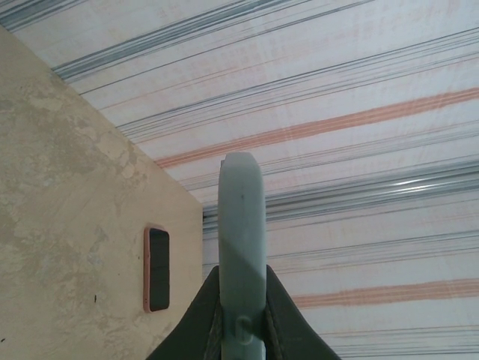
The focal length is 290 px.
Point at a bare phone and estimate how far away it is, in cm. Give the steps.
Location: (155, 270)
Edges: (156, 227), (156, 310)
Size in pixels = 310 - 227 = 83 px
Actual size: about 14.8 cm
Depth = focal length * actual size / size in pixels = 290 * 14.8 / 83 = 51.7 cm
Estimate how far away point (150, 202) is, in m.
0.583
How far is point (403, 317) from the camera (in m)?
0.642
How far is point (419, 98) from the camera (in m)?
0.494
